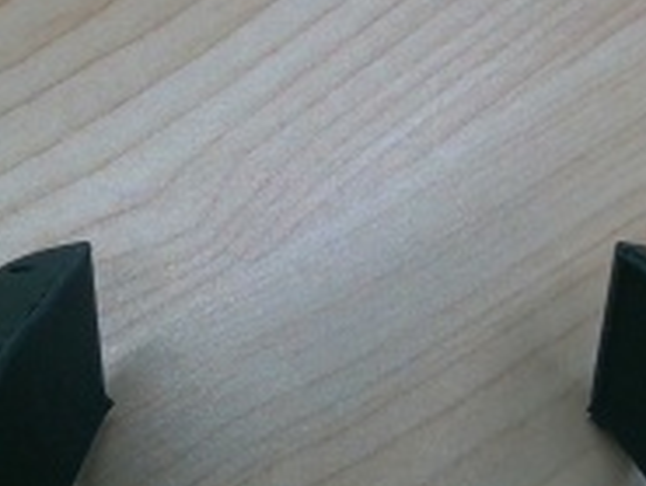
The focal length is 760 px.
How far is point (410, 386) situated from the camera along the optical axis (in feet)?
0.341

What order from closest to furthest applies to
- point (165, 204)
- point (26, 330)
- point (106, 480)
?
point (26, 330), point (106, 480), point (165, 204)

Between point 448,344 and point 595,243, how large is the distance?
0.029m

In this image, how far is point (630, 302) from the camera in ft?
0.279

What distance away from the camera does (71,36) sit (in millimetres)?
134

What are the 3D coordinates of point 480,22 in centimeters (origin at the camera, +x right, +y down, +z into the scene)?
(2.8, -3.9, 13.9)

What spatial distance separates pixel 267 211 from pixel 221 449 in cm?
3.8

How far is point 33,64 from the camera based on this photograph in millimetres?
131

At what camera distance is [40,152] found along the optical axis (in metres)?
0.122

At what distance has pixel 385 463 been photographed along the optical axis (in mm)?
99

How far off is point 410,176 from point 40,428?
7.0 cm

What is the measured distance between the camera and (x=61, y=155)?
0.121m

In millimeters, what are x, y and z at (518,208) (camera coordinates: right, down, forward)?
(30, -5, 120)

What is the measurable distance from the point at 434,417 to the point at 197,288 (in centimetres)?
3.8

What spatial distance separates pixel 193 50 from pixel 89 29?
2.0cm

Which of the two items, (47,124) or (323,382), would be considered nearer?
(323,382)

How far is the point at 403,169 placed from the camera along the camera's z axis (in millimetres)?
123

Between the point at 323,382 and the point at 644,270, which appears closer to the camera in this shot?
the point at 644,270

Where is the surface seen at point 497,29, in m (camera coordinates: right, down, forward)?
(0.031, -0.038, 0.139)

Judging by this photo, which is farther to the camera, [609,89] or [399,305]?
[609,89]

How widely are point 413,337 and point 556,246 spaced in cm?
2.7

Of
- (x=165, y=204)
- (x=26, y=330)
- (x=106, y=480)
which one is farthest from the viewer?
(x=165, y=204)

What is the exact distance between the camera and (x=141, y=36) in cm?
13.5
